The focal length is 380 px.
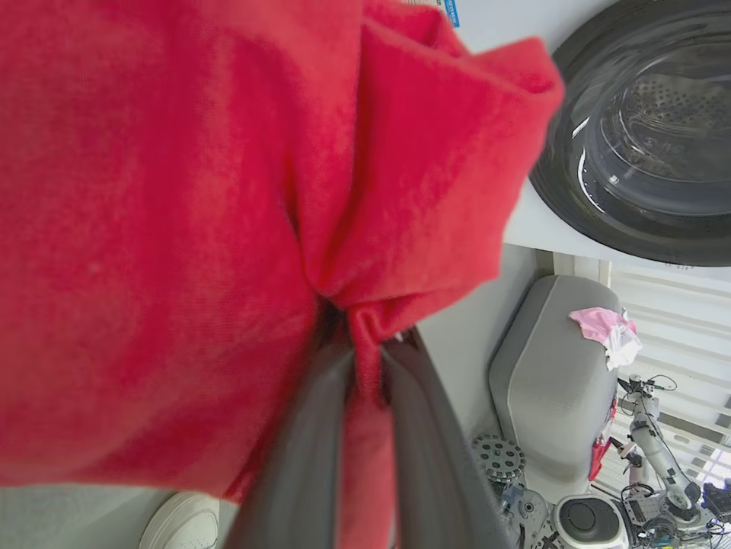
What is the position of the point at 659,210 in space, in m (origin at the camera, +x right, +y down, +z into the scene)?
(0.448, -0.098, 0.561)

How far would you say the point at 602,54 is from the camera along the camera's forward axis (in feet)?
1.563

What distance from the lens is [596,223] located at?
1.982ft

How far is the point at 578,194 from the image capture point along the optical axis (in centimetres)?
61.1

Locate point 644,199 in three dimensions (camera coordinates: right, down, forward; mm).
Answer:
(434, -117, 572)

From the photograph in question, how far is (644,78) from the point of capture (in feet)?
1.601

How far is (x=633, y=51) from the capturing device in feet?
1.520

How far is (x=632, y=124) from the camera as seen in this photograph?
21.14 inches

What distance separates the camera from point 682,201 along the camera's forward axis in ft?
1.779

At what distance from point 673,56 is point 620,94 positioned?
72mm

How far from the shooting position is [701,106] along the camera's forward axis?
1.573ft

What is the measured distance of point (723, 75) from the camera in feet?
1.456

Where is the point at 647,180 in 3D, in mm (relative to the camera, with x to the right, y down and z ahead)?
(432, -144, 563)
